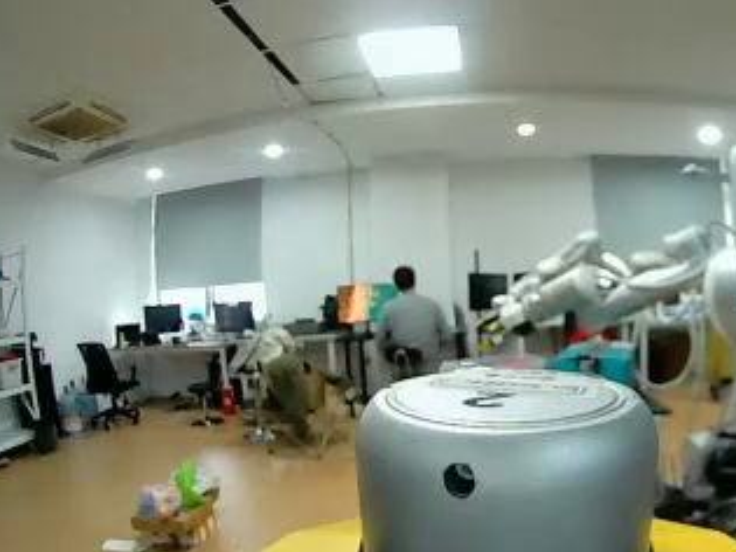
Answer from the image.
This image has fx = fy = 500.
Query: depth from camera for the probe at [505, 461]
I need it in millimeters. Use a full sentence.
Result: Looking through the camera, the probe at [505, 461] is about 61 millimeters away.
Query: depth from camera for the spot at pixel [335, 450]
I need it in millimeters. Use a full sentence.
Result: Looking through the camera, the spot at pixel [335, 450] is about 3527 millimeters away.
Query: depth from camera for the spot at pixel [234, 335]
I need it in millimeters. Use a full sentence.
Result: Looking through the camera, the spot at pixel [234, 335] is about 4969 millimeters away.
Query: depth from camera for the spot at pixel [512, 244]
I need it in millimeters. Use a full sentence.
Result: Looking through the camera, the spot at pixel [512, 244] is about 4658 millimeters away.
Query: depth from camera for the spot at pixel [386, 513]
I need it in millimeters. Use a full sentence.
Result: Looking through the camera, the spot at pixel [386, 513] is about 72 millimeters away.
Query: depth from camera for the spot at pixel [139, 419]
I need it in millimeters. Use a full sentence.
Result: Looking through the camera, the spot at pixel [139, 419] is about 4724 millimeters away.
